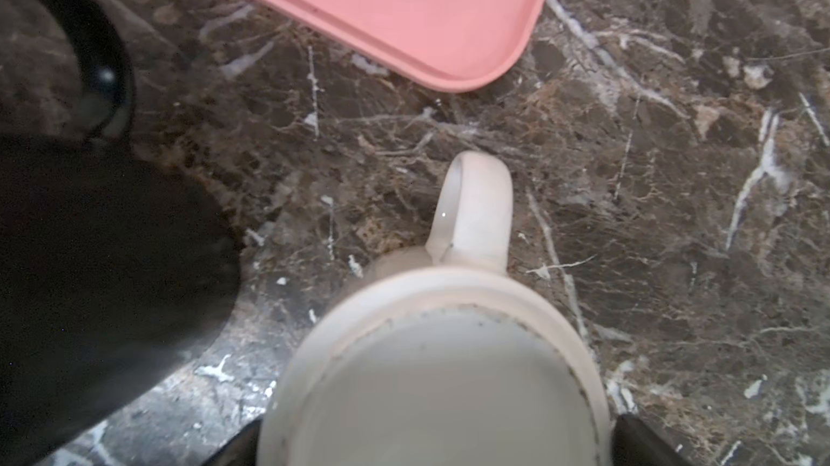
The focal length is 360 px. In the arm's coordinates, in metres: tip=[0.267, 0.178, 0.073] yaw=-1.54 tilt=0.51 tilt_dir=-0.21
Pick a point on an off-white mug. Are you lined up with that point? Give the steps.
Off-white mug: pixel (464, 339)
Where the gripper would land: (440, 436)
Gap right in the picture: about 0.002 m
Gap up in the picture: about 0.028 m
Picture right, in the arm's axes = (cos(yaw), sin(yaw)) = (cos(-1.54), sin(-1.54)) = (0.031, -1.000)
Picture up, in the arm's axes = (-sin(yaw), cos(yaw)) = (1.000, 0.031)
Move = gap right * picture right + gap up * picture up = 0.002 * (0.031, -1.000) + 0.028 * (1.000, 0.031) = (0.028, -0.001) m
Target = tip + move = (0.267, 0.178) + (0.028, -0.001) = (0.295, 0.177) m
Distance to move = sqrt(0.028^2 + (-0.001)^2) = 0.028 m
Lined up (within 0.02 m)? 0.028 >= 0.02, so no
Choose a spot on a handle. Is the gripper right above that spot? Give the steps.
Handle: pixel (471, 227)
Where the gripper would land: (440, 436)
Gap right in the picture: about 0.008 m
Gap up in the picture: about 0.051 m
Picture right, in the arm's axes = (cos(yaw), sin(yaw)) = (cos(-1.54), sin(-1.54)) = (0.031, -1.000)
Picture up, in the arm's axes = (-sin(yaw), cos(yaw)) = (1.000, 0.031)
Move = gap right * picture right + gap up * picture up = 0.008 * (0.031, -1.000) + 0.051 * (1.000, 0.031) = (0.051, -0.006) m
Target = tip + move = (0.267, 0.178) + (0.051, -0.006) = (0.318, 0.172) m
Distance to move = sqrt(0.051^2 + (-0.006)^2) = 0.051 m
Lined up (within 0.02 m)? 0.051 >= 0.02, so no
